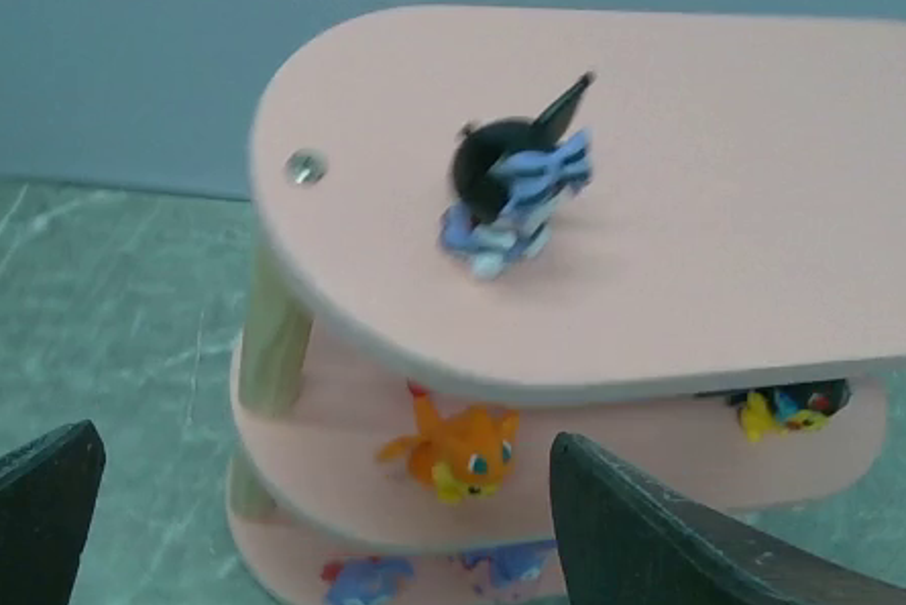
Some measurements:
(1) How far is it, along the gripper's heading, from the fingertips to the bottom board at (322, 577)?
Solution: 14.1cm
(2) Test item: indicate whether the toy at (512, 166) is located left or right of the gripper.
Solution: right
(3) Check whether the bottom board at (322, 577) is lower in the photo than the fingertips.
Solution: yes
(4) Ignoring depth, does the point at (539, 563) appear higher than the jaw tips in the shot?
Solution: no
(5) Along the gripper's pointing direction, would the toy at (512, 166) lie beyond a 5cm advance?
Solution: yes
